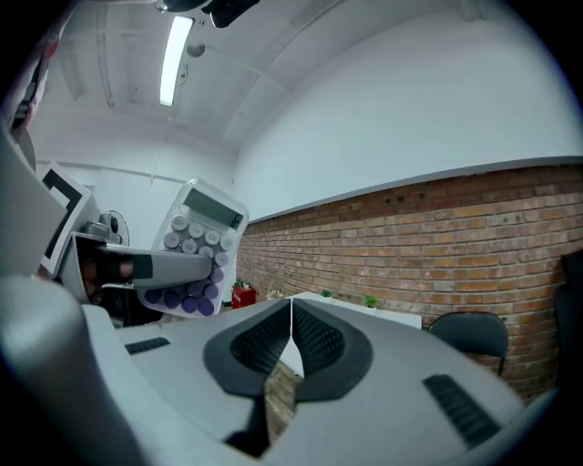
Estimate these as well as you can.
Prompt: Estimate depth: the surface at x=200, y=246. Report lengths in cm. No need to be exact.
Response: 14 centimetres

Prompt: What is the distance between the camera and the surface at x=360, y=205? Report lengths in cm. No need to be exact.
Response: 81 centimetres

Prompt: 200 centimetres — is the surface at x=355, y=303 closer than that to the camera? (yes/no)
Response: yes

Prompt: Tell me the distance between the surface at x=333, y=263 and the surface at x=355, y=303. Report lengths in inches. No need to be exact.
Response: 12 inches

